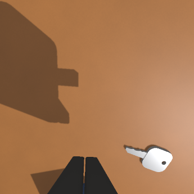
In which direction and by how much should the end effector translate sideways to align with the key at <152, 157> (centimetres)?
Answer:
For the key at <152, 157>: 5.9 cm right.
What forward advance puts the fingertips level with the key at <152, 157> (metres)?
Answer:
Roughly 0.030 m.
